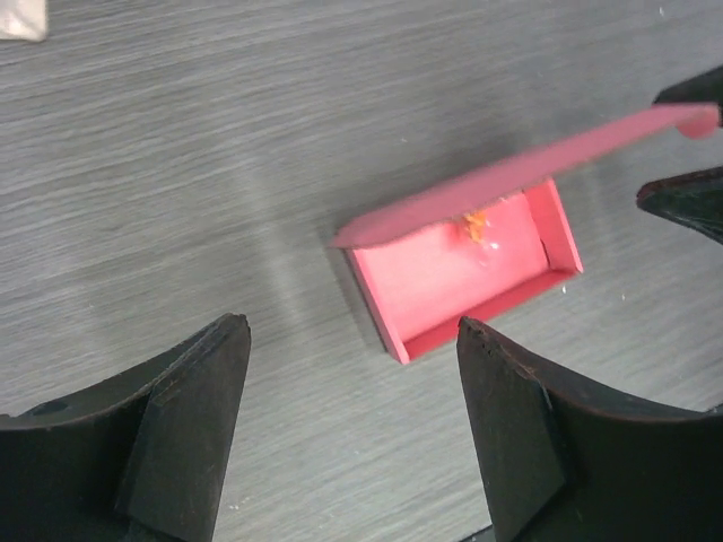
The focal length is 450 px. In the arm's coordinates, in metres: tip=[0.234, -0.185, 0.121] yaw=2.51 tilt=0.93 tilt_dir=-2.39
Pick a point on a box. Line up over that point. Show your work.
Box: pixel (425, 276)
Spot straight below the gripper: (306, 311)
Offset right in the picture: about 0.070 m
Offset up in the picture: about 0.021 m
Picture right, in the arm's axes = (cos(yaw), sin(yaw)) = (cos(2.51), sin(2.51)) = (-0.807, 0.590)
Picture up, in the arm's axes = (-sin(yaw), cos(yaw)) = (-0.590, -0.807)
Move = offset right * picture right + offset up * picture up = 0.070 * (-0.807, 0.590) + 0.021 * (-0.590, -0.807) = (-0.069, 0.024) m
New position = tip + move = (0.234, -0.185) + (-0.069, 0.024) = (0.165, -0.161) m
Distance to move = sqrt((-0.069)^2 + 0.024^2) = 0.073 m
Lined up already (within 0.02 m)? 0.073 >= 0.02, so no
